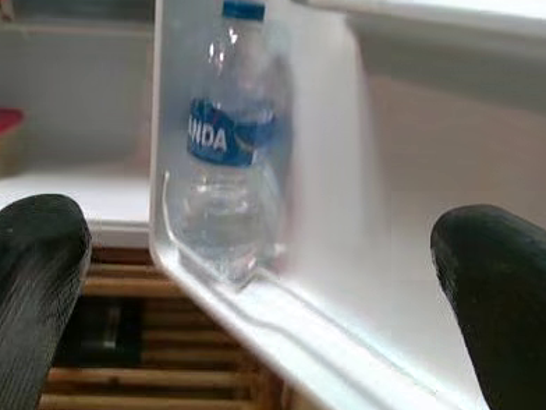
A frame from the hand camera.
Q1. What's the camera's distance to pixel (393, 230) in inches?
A1. 13.7 inches

Q2. Is there a bottle in view? Write 1 for yes and 0 for no.
A2. 1

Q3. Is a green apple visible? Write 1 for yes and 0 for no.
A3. 0

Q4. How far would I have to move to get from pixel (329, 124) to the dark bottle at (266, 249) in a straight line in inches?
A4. I don't see a dark bottle.

